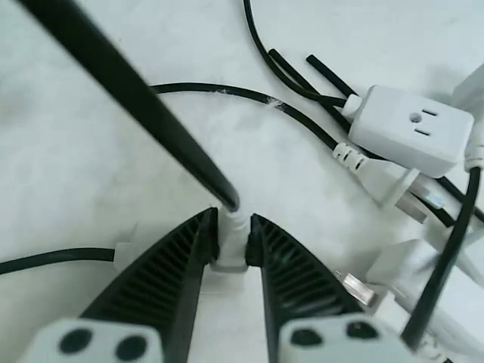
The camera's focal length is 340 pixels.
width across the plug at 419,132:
3.3 cm
